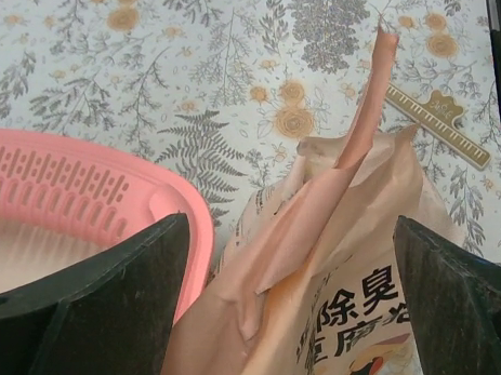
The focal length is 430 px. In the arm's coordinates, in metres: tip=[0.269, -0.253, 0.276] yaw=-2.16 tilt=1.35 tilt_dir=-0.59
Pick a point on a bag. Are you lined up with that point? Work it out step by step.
Bag: at (300, 318)
Spot straight below the gripper: (291, 227)
Error right in the picture ≈ 0.003 m
Error up in the picture ≈ -0.030 m
Picture right, in the arm's axes = (cos(yaw), sin(yaw)) = (cos(-2.16), sin(-2.16)) = (-0.556, -0.831)
Picture up, in the arm's axes = (-sin(yaw), cos(yaw)) = (0.831, -0.556)
Move = error right · picture right + error up · picture up = 0.003 · (-0.556, -0.831) + (-0.030) · (0.831, -0.556) = (-0.027, 0.014) m
Target = tip + move = (0.269, -0.253) + (-0.027, 0.014) = (0.242, -0.239) m
Distance to move = √((-0.027)² + 0.014²) = 0.030 m
Lined up (within 0.02 m)? 0.030 ≥ 0.02, so no
